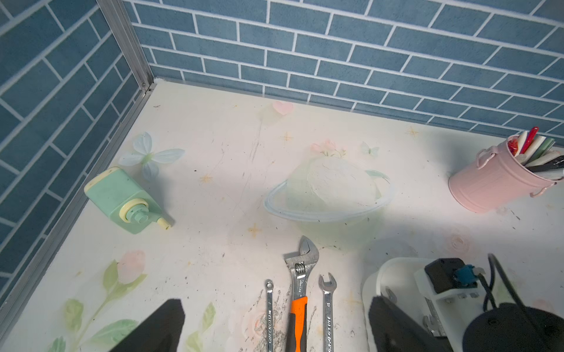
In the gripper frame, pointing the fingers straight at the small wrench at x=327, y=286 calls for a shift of 3.2 inches to the right and 7.1 inches down.
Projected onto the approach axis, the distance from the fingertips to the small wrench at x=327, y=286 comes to 5.8 inches.
